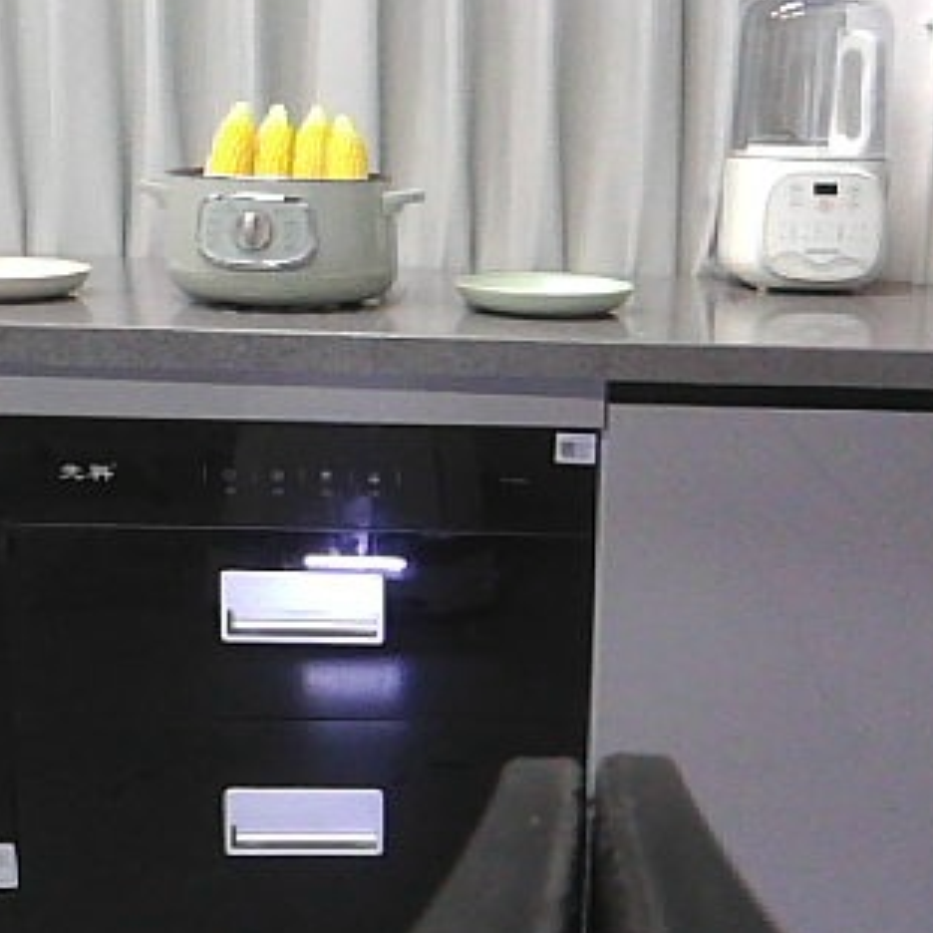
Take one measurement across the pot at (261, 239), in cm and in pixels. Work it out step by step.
Actual span ≈ 23.2 cm
Endpoints: (166, 235), (393, 246)
Span in the image = √((393 - 166)² + (246 - 235)²) = 227 px
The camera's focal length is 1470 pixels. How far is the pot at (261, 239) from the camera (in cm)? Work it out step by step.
Depth = focal length × actual span / span in the image = 1470 × 23.2 / 227 = 150.2 cm
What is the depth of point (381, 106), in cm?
197.3
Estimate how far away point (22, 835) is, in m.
1.546
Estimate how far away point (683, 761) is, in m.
1.552
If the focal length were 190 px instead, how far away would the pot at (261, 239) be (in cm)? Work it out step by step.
Depth = focal length × actual span / span in the image = 190 × 23.2 / 227 = 19.4 cm
